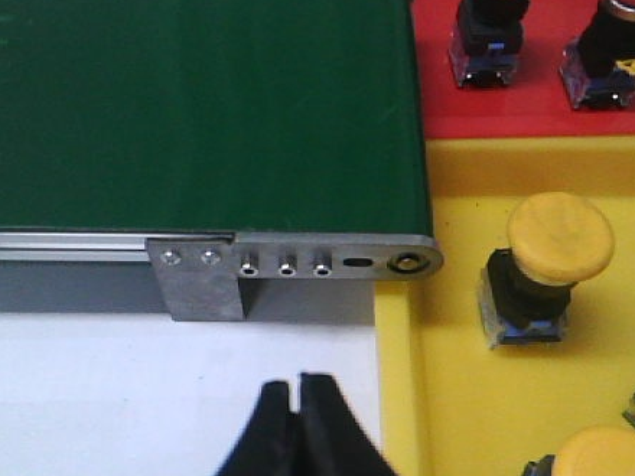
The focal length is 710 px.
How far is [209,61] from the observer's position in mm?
317

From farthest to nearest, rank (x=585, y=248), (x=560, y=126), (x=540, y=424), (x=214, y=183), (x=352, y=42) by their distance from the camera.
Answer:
(x=560, y=126) → (x=352, y=42) → (x=540, y=424) → (x=214, y=183) → (x=585, y=248)

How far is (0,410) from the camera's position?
30.4 centimetres

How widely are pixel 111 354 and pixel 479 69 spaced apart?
24.2 cm

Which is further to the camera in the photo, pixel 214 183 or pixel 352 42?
pixel 352 42

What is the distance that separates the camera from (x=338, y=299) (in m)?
0.336

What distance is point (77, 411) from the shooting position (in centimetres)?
30.4

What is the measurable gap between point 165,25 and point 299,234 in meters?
0.130

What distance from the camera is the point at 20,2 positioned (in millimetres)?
334

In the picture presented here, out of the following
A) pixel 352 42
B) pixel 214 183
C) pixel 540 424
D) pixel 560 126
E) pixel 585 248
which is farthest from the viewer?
pixel 560 126

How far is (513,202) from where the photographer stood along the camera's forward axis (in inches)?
14.36

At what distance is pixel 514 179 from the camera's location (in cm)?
35.9

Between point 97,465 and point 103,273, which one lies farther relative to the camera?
point 103,273

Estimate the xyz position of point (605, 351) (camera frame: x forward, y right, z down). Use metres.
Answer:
(0.322, 0.127, 0.050)

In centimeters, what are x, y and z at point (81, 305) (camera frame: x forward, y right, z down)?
(33.1, -11.1, 3.2)

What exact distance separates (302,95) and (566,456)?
175mm

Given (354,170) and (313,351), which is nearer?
(354,170)

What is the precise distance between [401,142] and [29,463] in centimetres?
20.4

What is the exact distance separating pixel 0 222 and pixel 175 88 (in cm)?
9.2

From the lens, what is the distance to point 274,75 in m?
0.314

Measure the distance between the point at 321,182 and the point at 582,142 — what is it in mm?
144

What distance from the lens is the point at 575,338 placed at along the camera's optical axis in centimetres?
32.5

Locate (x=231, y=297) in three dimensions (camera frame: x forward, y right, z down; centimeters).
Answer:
(30.7, -3.7, 2.6)
